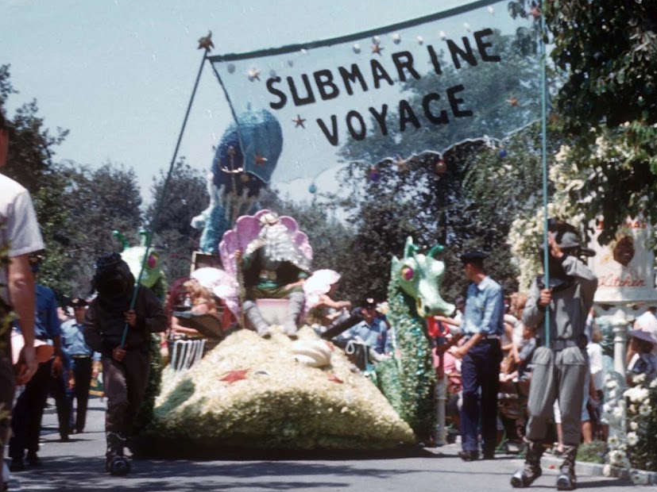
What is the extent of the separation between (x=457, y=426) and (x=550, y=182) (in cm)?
1522

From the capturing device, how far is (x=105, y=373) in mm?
11586

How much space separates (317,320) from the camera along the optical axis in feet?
47.3

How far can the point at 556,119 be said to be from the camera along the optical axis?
1184 cm

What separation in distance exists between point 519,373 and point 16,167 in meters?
16.7

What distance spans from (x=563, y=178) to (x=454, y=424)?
10777 millimetres

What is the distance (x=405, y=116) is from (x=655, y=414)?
3095mm

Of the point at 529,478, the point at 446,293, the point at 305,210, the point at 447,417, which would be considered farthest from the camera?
the point at 305,210

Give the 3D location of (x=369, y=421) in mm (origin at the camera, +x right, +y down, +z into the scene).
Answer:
(375, 1596, 12674)

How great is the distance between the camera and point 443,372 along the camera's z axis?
1447 cm

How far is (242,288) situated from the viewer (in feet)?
45.0

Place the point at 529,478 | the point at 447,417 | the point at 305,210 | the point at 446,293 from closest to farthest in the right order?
the point at 529,478, the point at 447,417, the point at 446,293, the point at 305,210

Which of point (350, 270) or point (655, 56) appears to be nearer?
point (655, 56)

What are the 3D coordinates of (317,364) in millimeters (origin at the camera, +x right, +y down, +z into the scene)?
(-102, 1087, 12780)

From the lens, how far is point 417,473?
439 inches

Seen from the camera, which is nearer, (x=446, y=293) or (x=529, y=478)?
(x=529, y=478)

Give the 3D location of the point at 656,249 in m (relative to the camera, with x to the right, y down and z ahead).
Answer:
(4.86, 0.05, 20.67)

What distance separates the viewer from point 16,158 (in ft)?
94.8

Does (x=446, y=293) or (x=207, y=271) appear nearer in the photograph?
(x=207, y=271)

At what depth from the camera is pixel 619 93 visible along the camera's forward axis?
449 inches

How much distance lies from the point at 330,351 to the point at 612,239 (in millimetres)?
2795

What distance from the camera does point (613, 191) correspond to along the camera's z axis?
480 inches

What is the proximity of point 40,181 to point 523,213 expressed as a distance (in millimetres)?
11253
